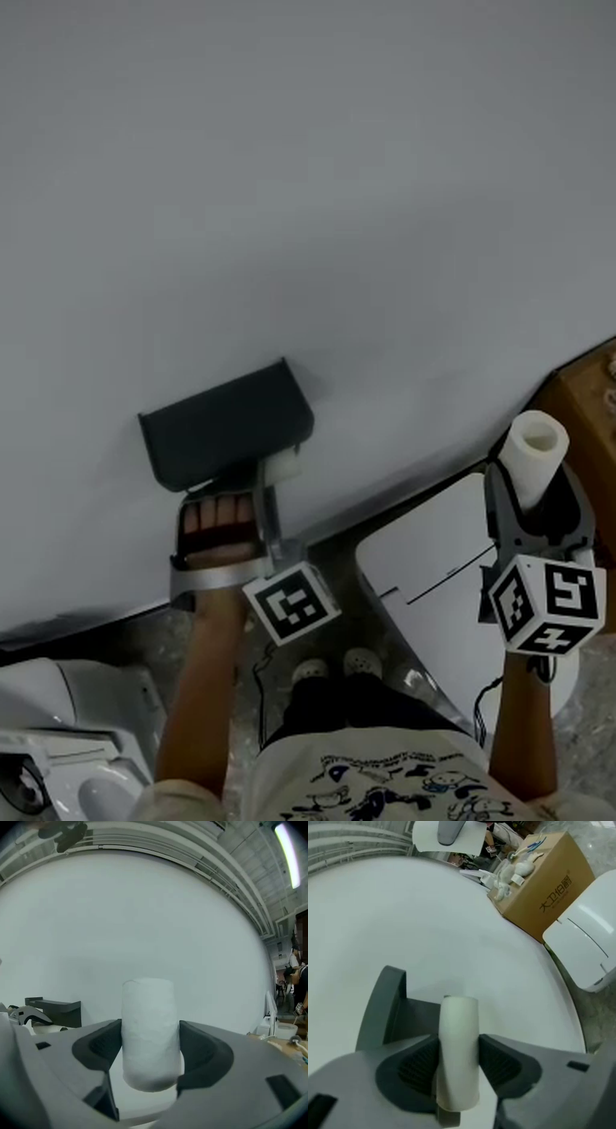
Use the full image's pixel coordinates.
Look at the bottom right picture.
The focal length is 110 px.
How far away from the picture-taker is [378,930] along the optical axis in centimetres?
22.4

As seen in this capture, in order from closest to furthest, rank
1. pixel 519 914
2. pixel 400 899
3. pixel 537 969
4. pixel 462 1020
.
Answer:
pixel 462 1020, pixel 400 899, pixel 537 969, pixel 519 914

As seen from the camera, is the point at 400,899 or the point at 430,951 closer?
the point at 430,951

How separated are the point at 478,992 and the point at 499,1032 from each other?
10.0 cm

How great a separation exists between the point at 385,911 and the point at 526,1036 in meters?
0.554

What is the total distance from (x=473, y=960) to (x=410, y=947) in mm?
169

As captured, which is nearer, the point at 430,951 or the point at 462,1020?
the point at 462,1020

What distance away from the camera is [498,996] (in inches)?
10.36

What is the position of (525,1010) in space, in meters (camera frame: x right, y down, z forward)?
(0.185, 0.102, 0.274)

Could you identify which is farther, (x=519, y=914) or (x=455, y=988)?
(x=519, y=914)

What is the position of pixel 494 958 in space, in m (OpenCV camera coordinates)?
(0.110, -0.056, 0.348)

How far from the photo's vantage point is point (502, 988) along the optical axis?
0.931 feet

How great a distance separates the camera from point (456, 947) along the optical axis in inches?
11.93

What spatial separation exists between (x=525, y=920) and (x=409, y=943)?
784mm

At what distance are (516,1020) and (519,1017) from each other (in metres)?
0.017

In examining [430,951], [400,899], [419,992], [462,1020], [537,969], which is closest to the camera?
[462,1020]

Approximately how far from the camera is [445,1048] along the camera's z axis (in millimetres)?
86

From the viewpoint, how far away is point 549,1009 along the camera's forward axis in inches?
13.10

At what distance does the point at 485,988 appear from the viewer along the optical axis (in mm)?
262

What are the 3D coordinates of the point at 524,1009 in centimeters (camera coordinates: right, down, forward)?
(18.3, 9.9, 27.6)

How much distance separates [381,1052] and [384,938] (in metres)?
0.259

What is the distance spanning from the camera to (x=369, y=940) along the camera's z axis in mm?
196

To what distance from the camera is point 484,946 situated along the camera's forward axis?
1.182 feet
